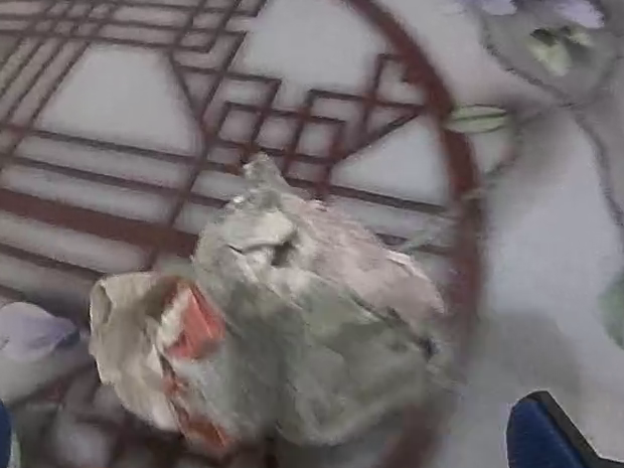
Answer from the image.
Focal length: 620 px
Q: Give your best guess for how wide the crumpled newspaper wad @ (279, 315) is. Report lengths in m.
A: Best guess: 0.078 metres.
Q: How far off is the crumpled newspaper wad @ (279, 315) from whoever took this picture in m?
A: About 0.136 metres from the camera.
